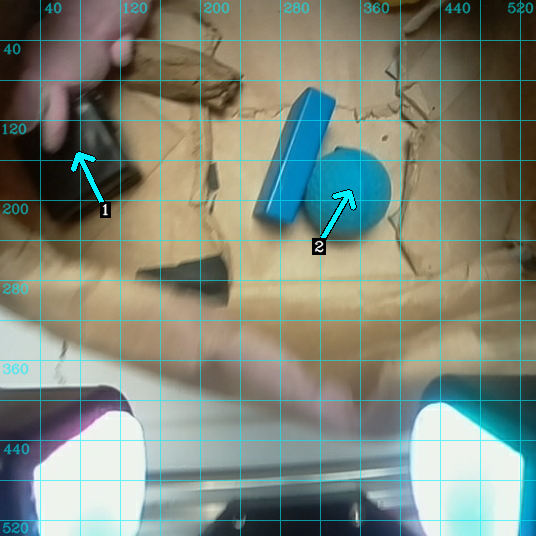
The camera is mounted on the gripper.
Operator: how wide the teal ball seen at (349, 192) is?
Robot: 3.8 centimeters
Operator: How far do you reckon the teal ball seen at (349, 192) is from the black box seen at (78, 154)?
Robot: 12.5 centimeters
